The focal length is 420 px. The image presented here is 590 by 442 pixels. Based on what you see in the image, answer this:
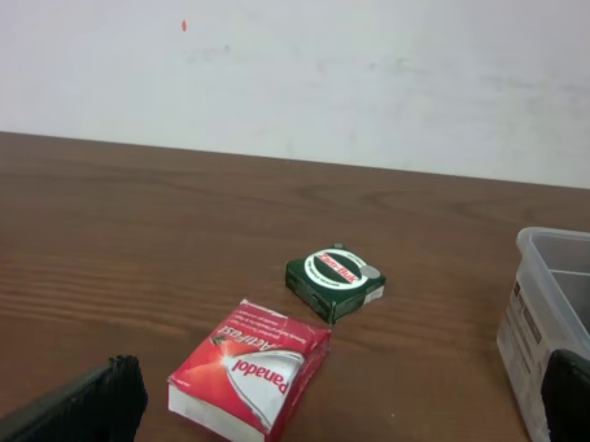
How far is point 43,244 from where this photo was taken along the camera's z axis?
42.2 cm

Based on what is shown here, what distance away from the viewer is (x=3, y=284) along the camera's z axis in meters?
0.371

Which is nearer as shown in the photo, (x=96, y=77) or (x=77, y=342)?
(x=77, y=342)

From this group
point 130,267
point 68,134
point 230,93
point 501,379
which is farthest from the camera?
point 68,134

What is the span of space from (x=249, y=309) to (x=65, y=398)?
0.230 metres

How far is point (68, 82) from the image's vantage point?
0.606m

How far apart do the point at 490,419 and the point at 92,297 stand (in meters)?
0.319

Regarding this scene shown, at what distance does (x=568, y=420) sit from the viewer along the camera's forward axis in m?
0.069

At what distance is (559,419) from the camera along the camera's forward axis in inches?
2.81

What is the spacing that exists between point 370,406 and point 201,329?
0.459 ft

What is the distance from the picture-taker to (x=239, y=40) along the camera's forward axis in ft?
1.804

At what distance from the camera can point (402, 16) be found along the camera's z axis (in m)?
0.509

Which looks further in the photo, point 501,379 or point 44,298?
point 44,298

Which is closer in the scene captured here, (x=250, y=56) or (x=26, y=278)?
(x=26, y=278)

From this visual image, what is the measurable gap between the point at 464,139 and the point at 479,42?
0.422ft

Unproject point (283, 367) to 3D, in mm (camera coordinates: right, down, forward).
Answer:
(-7, 89, 256)

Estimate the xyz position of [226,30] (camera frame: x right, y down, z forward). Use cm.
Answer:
(-8.6, -24.2, 54.6)

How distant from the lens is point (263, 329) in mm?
283

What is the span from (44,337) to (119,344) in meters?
0.055

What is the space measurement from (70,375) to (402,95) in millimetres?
480

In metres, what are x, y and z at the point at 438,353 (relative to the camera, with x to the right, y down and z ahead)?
(0.113, 0.103, 0.318)

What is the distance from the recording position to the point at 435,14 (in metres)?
0.503

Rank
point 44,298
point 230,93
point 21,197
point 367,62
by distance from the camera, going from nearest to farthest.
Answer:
point 44,298
point 21,197
point 367,62
point 230,93
